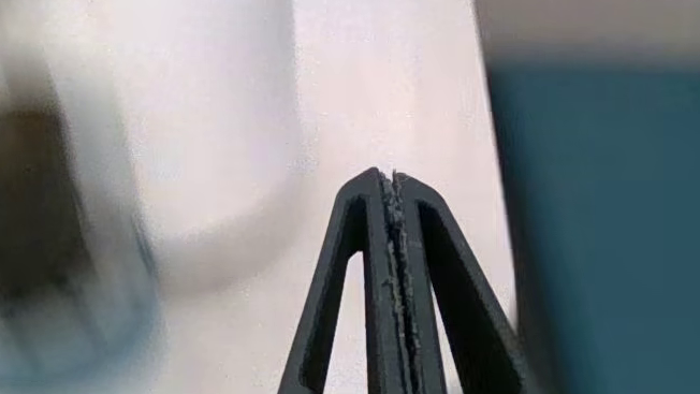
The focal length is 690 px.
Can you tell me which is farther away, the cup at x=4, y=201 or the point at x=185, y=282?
the point at x=185, y=282

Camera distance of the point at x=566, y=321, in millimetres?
784 mm

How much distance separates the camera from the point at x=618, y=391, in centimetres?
69.3 cm

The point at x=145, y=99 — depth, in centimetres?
38.1 cm

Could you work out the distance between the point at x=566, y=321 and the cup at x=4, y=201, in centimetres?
63.4 cm

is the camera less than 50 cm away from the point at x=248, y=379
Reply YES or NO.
YES

